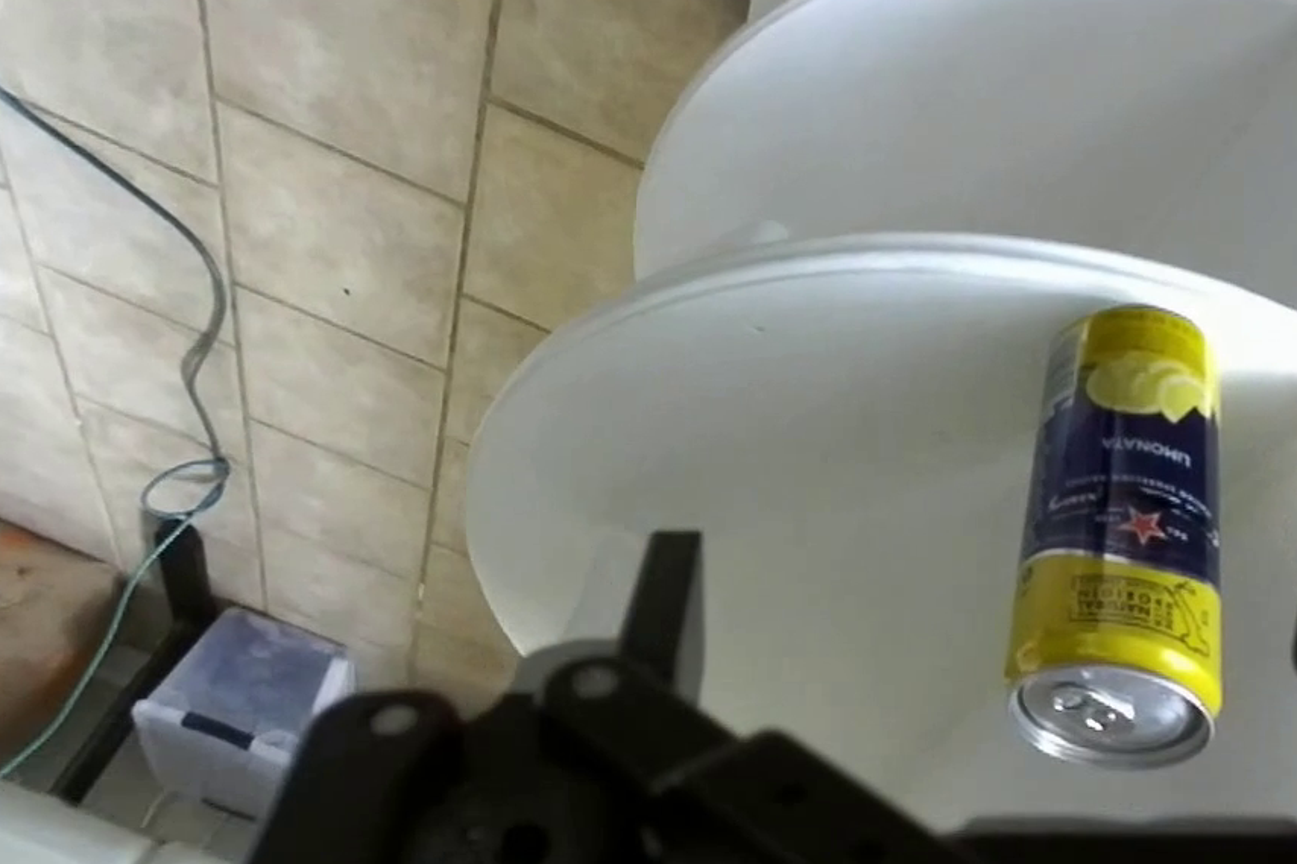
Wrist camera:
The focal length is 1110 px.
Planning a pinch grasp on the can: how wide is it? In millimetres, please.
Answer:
54 mm
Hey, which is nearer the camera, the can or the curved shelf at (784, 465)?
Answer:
The can
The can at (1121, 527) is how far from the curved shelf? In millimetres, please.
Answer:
202 mm
